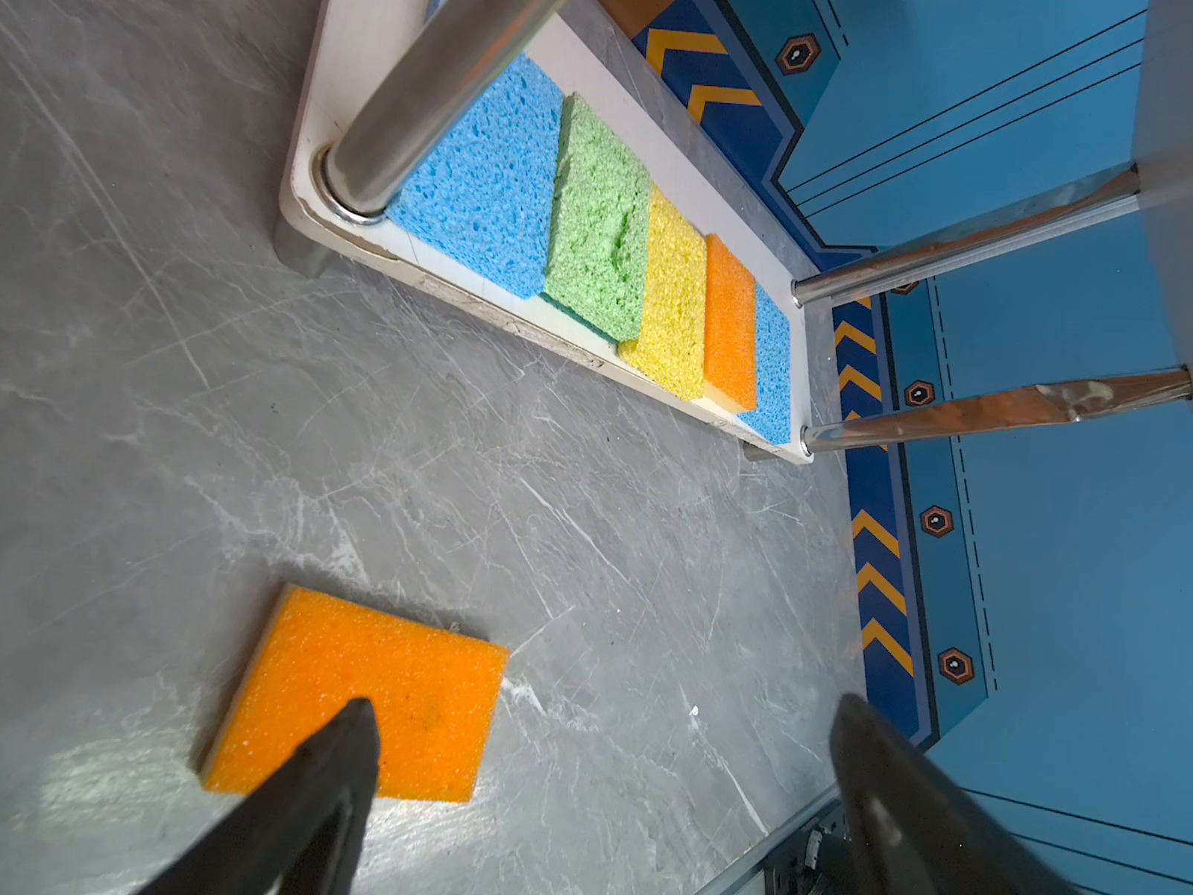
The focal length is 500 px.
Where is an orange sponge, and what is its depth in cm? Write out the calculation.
Pixel: (727, 277)
Edges: (730, 252), (730, 412)
Size in pixels = 412 - 252 = 160 px
Real size ~ 12.0 cm
Distance = focal length * real size / size in pixels = 500 * 12.0 / 160 = 37.5 cm
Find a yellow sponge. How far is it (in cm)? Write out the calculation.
Pixel: (667, 352)
Edges: (659, 384), (665, 198)
Size in pixels = sqrt((665 - 659)**2 + (384 - 198)**2) = 186 px
Real size ~ 12.5 cm
Distance = focal length * real size / size in pixels = 500 * 12.5 / 186 = 33.6 cm
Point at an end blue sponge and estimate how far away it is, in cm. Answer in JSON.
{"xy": [473, 203], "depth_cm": 22.4}
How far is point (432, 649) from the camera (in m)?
0.243
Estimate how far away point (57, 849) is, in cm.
16.3
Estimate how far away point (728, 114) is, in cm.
62.1
